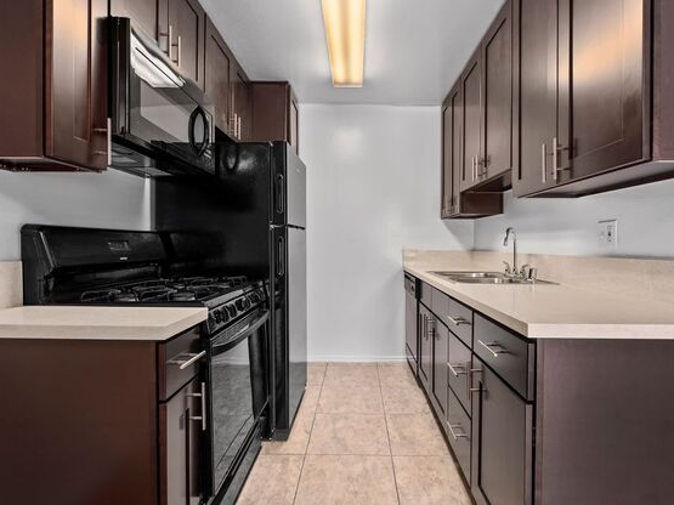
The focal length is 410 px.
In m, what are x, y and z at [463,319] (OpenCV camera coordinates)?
(0.54, 0.28, 1.71)

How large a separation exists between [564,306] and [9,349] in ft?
5.51

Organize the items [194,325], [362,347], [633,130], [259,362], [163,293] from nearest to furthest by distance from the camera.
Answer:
1. [633,130]
2. [194,325]
3. [163,293]
4. [259,362]
5. [362,347]

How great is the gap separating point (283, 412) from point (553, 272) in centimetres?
166

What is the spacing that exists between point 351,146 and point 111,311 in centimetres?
272

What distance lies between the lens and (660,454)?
1055 millimetres

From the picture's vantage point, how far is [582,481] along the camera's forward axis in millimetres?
1078

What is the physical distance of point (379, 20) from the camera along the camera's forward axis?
2.23 metres

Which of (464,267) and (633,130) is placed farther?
(464,267)

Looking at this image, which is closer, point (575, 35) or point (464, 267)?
point (575, 35)

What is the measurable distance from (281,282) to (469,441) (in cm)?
126

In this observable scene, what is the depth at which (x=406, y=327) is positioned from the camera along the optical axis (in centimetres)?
359

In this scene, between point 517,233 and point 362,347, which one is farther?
point 362,347

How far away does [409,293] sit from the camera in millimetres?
3335

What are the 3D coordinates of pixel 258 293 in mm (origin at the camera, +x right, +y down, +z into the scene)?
(-403, 208, 2107)

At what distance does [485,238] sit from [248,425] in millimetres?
2390

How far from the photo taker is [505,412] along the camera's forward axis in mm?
1239

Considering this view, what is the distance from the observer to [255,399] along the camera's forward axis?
6.65 ft

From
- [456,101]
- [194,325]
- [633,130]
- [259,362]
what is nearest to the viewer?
[633,130]

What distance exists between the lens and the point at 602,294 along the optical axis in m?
1.65

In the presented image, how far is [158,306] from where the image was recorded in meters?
1.42

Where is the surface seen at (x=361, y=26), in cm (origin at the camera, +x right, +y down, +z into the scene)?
(14, -124, 224)

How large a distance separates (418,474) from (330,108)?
294cm
